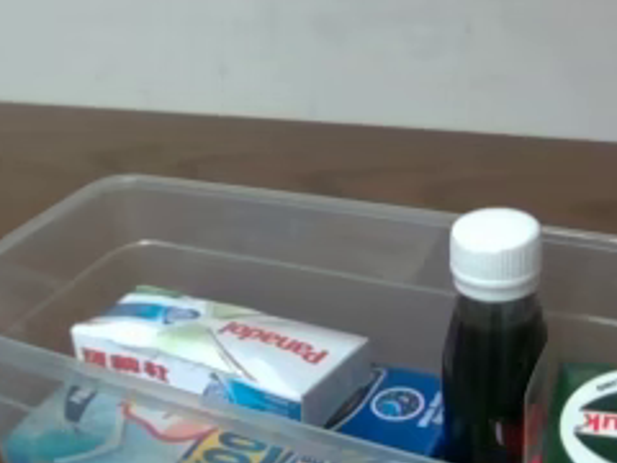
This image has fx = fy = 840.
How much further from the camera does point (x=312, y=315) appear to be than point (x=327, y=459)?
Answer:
About 153 mm.
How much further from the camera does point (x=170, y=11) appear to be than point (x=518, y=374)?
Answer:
About 434 mm.
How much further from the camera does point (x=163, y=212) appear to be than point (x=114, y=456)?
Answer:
About 92 mm.
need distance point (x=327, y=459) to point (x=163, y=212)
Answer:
About 197 mm.
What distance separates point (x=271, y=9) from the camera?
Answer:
About 675 mm.
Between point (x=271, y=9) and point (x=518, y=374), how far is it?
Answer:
About 461 mm.
